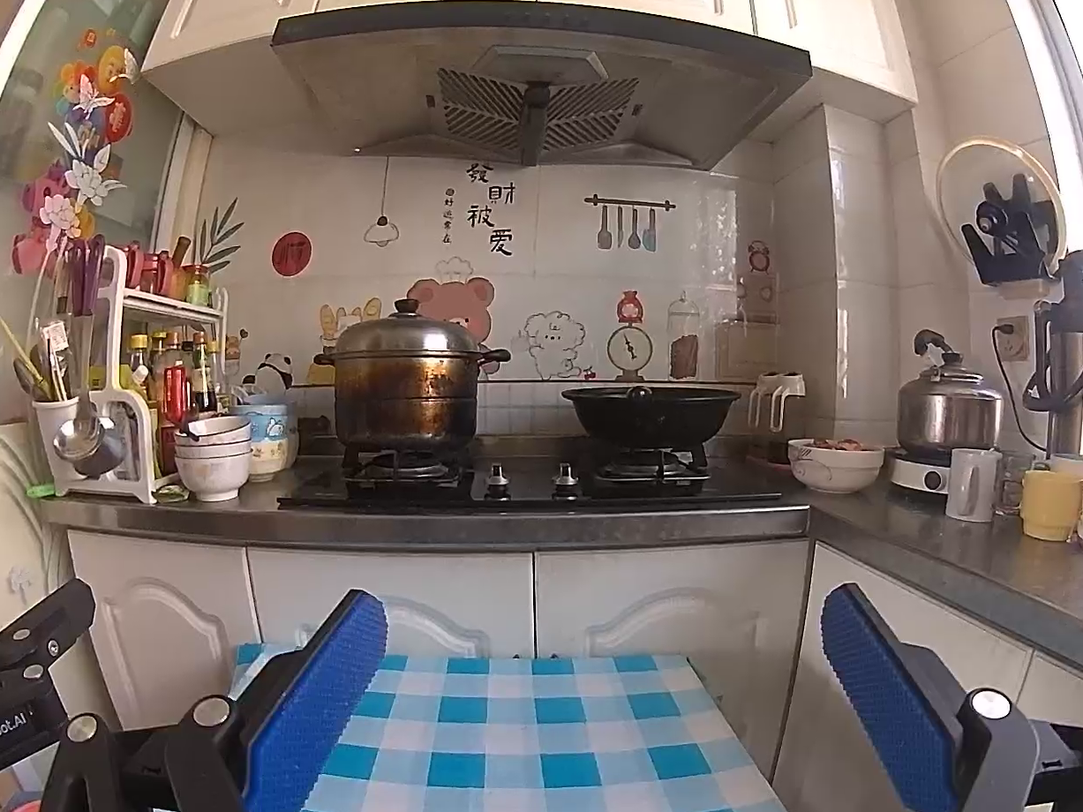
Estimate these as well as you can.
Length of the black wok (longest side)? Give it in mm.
The actual length of the black wok is close to 252mm.
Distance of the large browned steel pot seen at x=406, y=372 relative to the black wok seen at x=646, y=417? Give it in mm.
The Euclidean distance from the black wok seen at x=646, y=417 to the large browned steel pot seen at x=406, y=372 measures 379mm.
